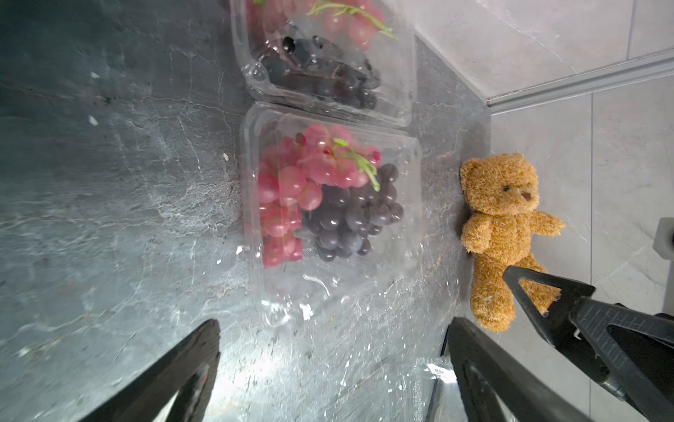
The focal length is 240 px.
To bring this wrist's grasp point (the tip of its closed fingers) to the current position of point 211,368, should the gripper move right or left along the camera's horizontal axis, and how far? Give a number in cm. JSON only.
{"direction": "left", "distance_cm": 4.7}

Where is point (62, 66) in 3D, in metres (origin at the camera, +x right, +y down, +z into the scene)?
(-0.147, -0.068, 0.126)

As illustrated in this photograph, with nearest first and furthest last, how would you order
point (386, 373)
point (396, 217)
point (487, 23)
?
point (396, 217), point (386, 373), point (487, 23)

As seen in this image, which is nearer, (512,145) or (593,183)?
(593,183)

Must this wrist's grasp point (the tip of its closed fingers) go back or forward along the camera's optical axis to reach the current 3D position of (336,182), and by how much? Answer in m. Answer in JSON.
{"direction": "forward", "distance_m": 0.062}

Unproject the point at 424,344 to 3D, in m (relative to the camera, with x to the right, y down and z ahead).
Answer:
(0.144, 0.217, 0.383)

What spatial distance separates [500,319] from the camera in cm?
40.9

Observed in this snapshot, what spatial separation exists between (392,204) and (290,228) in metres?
0.09

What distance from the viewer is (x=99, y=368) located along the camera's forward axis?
137 mm

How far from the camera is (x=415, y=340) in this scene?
36.4 cm

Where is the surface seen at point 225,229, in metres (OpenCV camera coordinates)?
(-0.085, 0.020, 0.181)

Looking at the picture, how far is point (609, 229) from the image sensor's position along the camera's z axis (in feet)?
1.59

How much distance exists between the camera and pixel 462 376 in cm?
8.9

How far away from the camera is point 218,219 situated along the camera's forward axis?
0.18 m

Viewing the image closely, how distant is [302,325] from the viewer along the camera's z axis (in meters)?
0.23

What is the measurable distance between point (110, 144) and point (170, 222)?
53mm

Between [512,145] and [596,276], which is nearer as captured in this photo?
[596,276]

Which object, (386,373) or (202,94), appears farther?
(386,373)

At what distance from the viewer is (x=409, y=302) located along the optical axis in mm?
351

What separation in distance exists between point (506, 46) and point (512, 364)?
0.53 metres

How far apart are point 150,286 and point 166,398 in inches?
4.37

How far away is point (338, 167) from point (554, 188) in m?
0.64

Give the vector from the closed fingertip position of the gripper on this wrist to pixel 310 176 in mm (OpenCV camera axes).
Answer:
(-17, -66, 58)

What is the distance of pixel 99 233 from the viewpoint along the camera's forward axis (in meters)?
0.14

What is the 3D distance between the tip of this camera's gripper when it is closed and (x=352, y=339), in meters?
0.20

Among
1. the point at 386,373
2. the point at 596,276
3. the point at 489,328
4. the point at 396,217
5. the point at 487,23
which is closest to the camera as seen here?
the point at 396,217

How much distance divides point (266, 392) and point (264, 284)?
0.290 feet
